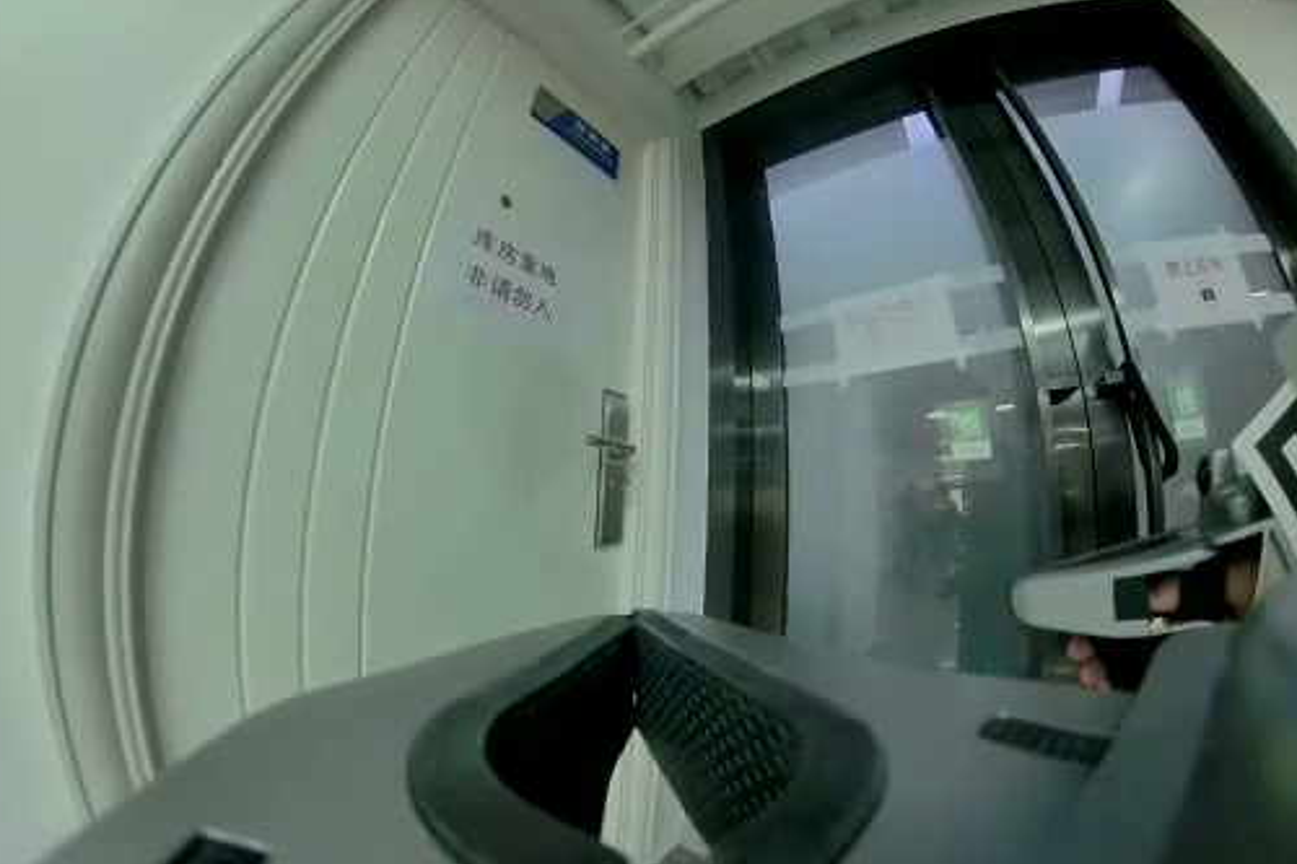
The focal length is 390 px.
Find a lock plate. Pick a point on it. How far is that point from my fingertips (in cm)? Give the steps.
Where the fingertips would meet: pixel (651, 605), depth ≈ 11.0 cm
Lock plate: pixel (613, 468), depth ≈ 83.0 cm
Ahead = object depth − fingertip depth = 83.0 − 11.0 = 72.0 cm
Right of the fingertips ≈ -3.1 cm
Down from the fingertips ≈ 3.9 cm
Total distance = √(ahead² + right² + down²) = √(72.0² + (-3.1)² + 3.9²) = 72.2 cm
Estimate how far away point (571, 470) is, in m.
0.76
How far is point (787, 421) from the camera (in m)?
1.09
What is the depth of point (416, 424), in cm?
54.0
